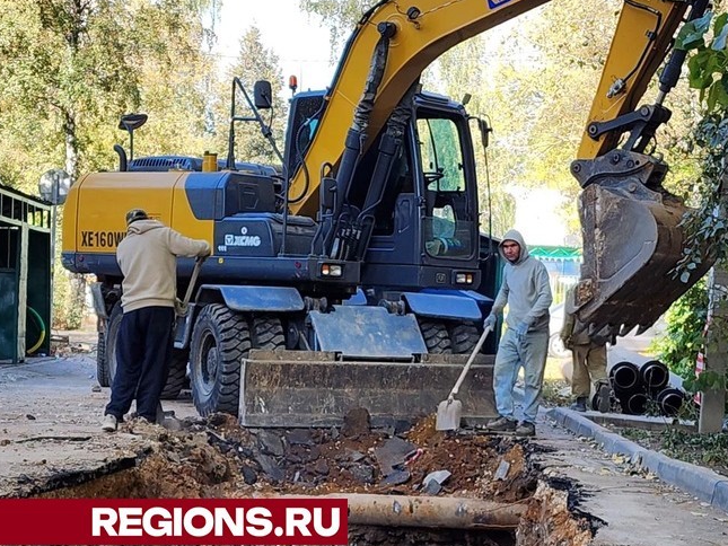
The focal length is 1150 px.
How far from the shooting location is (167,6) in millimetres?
25521

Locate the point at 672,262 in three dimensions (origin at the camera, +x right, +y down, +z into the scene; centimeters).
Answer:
(232, -8, 867)

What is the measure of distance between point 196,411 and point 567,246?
25951 mm

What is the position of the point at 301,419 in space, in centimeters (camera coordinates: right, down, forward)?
(-57, 133, 1042)

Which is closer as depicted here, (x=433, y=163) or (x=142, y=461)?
(x=142, y=461)

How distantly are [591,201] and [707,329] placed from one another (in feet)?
6.18

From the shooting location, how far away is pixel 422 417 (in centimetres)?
1061

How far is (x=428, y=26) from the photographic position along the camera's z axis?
35.1ft

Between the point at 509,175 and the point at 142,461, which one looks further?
the point at 509,175

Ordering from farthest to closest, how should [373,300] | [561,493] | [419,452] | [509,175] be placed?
[509,175]
[373,300]
[419,452]
[561,493]

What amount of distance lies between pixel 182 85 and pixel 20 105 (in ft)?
12.2

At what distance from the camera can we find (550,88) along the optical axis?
86.9 ft

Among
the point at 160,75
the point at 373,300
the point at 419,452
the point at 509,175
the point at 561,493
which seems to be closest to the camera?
the point at 561,493

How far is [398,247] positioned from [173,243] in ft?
9.40

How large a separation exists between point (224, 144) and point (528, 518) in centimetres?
2063

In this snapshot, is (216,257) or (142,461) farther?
(216,257)

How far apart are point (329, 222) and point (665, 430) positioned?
3897 mm

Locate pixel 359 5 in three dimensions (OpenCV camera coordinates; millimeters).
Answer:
(-95, -5456, 23654)

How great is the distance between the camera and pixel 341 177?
11398 mm

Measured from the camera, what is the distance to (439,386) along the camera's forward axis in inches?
423

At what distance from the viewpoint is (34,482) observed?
22.3 ft

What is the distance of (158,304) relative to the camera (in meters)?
9.74

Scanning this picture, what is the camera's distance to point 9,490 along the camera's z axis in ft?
21.4
